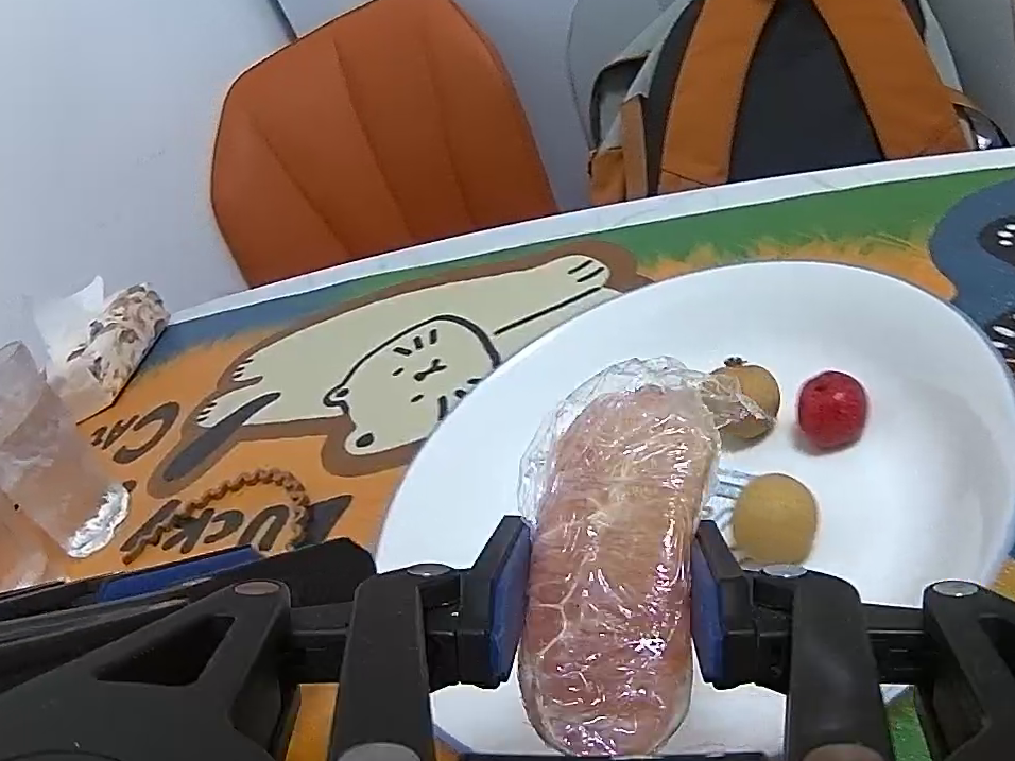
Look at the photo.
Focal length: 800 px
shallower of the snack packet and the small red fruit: the small red fruit
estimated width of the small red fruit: 24 mm
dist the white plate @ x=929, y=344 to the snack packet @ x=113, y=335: 664 mm
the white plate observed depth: 242 mm
